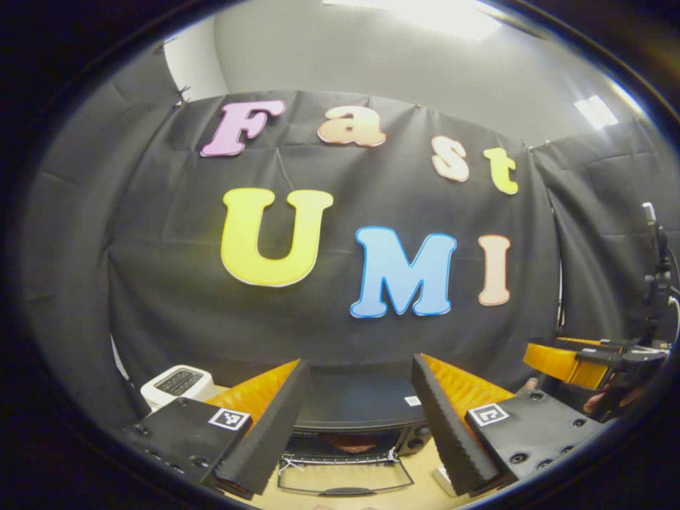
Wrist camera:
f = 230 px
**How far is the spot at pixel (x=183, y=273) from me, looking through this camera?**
Approximately 60.4 centimeters

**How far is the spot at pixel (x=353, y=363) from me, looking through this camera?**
Approximately 64.0 centimeters

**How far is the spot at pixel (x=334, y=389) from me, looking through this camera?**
Approximately 43.2 centimeters

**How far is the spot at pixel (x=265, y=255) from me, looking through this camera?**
Approximately 65.9 centimeters

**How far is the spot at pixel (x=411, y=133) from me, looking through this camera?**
Approximately 76.0 centimeters

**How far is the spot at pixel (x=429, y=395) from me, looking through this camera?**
Approximately 9.2 centimeters

